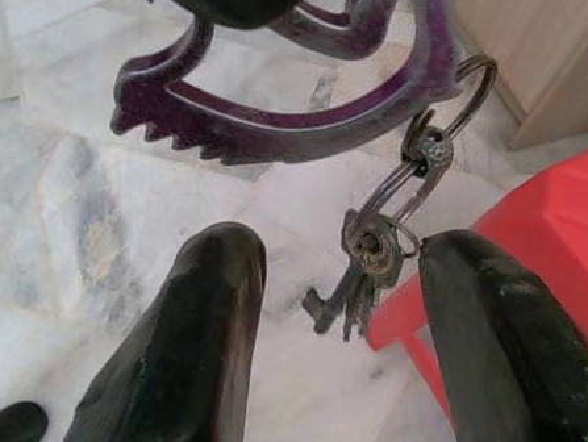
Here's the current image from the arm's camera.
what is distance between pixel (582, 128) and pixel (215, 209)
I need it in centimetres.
75.1 centimetres
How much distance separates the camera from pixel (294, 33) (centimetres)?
9.3 centimetres
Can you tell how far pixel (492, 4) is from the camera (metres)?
0.985 metres
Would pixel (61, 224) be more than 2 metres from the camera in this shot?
No
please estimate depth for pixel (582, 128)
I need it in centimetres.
104.2 centimetres
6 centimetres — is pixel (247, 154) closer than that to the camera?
No
